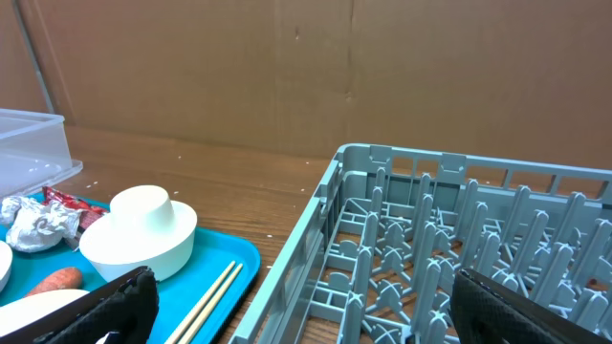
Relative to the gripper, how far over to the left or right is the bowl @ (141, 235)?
17.0 cm to the left
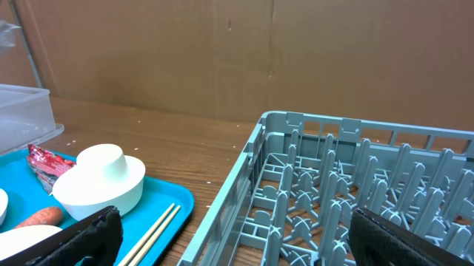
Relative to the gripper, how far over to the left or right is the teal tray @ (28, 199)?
32.5 cm to the left
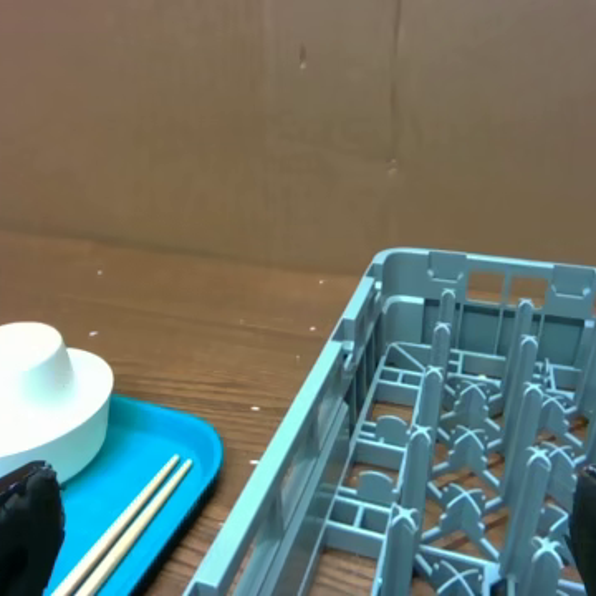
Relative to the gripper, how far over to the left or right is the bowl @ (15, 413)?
18.0 cm to the left
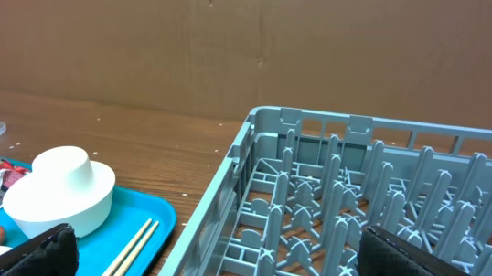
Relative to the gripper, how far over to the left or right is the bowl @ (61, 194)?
17.0 cm to the left
